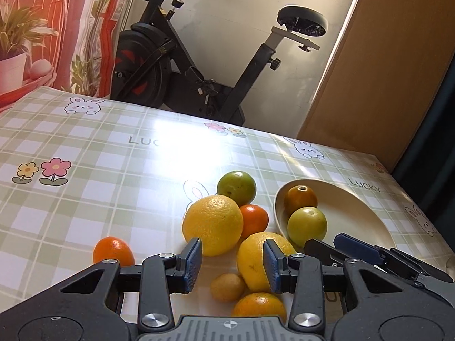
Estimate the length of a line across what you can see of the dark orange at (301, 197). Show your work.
Actual size ≈ 4.0 cm
Edges: (283, 204), (314, 193)
Size in the image = √((314 - 283)² + (204 - 193)²) = 33 px
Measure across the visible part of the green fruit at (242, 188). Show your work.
Actual size ≈ 4.3 cm
Edges: (221, 177), (255, 196)
Size in the image = √((255 - 221)² + (196 - 177)²) = 39 px
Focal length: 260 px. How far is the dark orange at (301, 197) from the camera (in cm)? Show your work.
Distance from the camera = focal length × actual size / size in the image = 260 × 4.0 / 33 = 31.5 cm
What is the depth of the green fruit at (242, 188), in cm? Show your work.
Distance from the camera = focal length × actual size / size in the image = 260 × 4.3 / 39 = 28.7 cm
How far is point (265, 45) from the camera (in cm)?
87.8
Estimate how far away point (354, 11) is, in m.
0.49
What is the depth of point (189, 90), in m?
1.07
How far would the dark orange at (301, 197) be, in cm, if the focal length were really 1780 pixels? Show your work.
Distance from the camera = focal length × actual size / size in the image = 1780 × 4.0 / 33 = 215.8 cm
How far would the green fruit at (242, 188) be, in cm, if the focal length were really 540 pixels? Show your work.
Distance from the camera = focal length × actual size / size in the image = 540 × 4.3 / 39 = 59.5 cm
